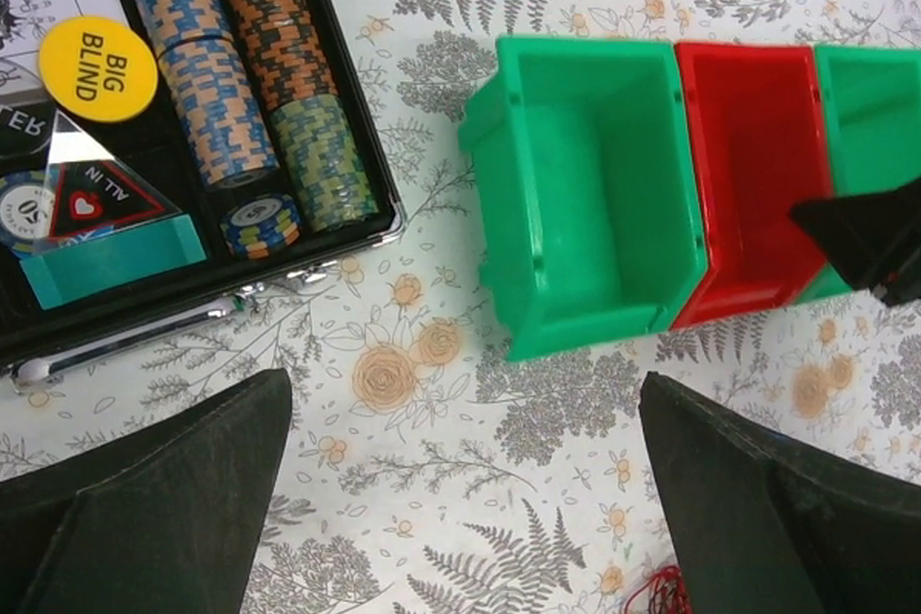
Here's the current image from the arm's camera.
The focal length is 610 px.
From the jaws, how far left or right is the red bin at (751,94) (cm)? A rough figure will do. -> Right by 20 cm.
Determine the axial distance between the fingertips and the red bin. Report lengths in cm. A rough figure will do. -> Approximately 32 cm.
